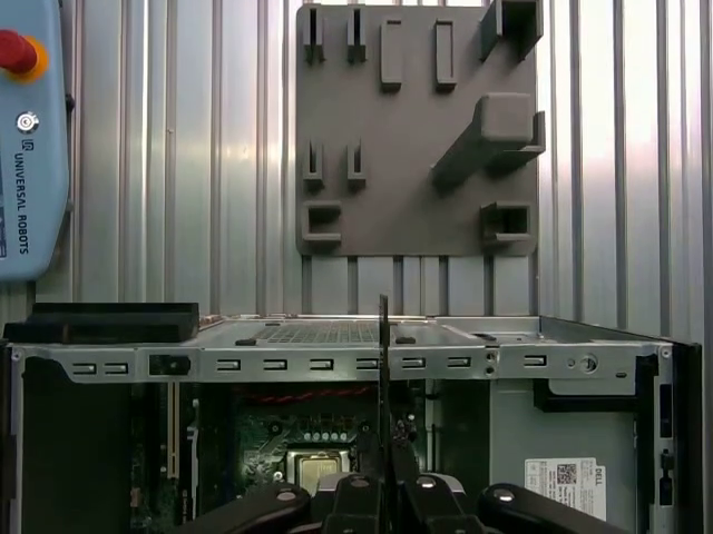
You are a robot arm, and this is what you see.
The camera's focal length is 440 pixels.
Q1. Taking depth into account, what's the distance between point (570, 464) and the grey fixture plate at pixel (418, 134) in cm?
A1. ~27.1cm

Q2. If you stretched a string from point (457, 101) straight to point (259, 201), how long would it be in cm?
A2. My estimate is 19.1cm.

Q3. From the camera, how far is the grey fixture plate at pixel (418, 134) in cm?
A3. 37.7cm.

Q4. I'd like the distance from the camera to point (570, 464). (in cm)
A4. Somewhere near 22.8cm.

